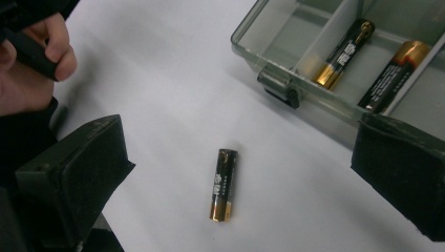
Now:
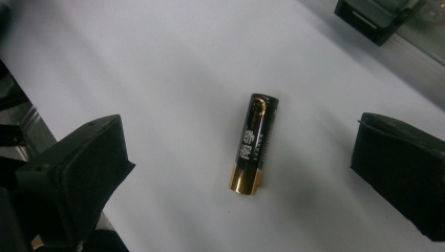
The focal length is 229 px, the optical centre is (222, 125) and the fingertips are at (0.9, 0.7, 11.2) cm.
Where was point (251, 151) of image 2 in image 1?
[220, 188]
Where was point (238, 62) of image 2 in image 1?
[211, 128]
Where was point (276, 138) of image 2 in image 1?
[239, 179]
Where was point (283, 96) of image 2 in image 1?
[242, 148]
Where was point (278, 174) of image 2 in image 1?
[244, 206]
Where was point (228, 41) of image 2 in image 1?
[204, 114]
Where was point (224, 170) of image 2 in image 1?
[204, 206]
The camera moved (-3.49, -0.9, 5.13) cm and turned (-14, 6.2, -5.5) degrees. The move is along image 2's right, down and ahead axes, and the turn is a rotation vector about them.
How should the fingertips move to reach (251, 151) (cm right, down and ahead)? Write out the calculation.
In image 1: (220, 188)
Lens distortion: small
Corrected for the turn = (220, 188) rotated by (14, -6.2, 5.5) degrees = (192, 129)
Shift in x = 192 - 251 = -59 px
Pixels from centre = 192 - 222 = -30 px
Depth = (focal length · move right - pixels from centre · move ahead) / shift = (229 · (-3.49) - (-30) · 5.13) / (-59) = (-799.21 - (-153.9)) / (-59) = -645.31 / (-59) = 10.9 cm
Right of the camera = (x - centre x) · depth / focal length = (251 - 222) · 10.9 / 229 = 1.4 cm
Down from the camera = (y - centre y) · depth / focal length = (151 - 125) · 10.9 / 229 = 1.2 cm
Offset = (right, down, depth) - fingertips = (1.4, 1.2, 10.9) - (0.9, 0.7, 11.2) = (0.5, 0.5, -0.3) cm
Would closing now pinch that exact spot? yes
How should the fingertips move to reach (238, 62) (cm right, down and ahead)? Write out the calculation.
In image 1: (211, 128)
Lens distortion: small
Corrected for the turn = (211, 128) rotated by (14, -6.2, 5.5) degrees = (188, 68)
Shift in x = 188 - 238 = -50 px
Pixels from centre = 188 - 222 = -34 px
Depth = (focal length · move right - pixels from centre · move ahead) / shift = (229 · (-3.49) - (-34) · 5.13) / (-50) = (-799.21 - (-174.42)) / (-50) = -624.79 / (-50) = 12.5 cm
Right of the camera = (x - centre x) · depth / focal length = (238 - 222) · 12.5 / 229 = 0.9 cm
Down from the camera = (y - centre y) · depth / focal length = (62 - 125) · 12.5 / 229 = -3.4 cm
Offset = (right, down, depth) - fingertips = (0.9, -3.4, 12.5) - (0.9, 0.7, 11.2) = (0.0, -4.1, 1.3) cm
Would closing now pinch that exact spot? no
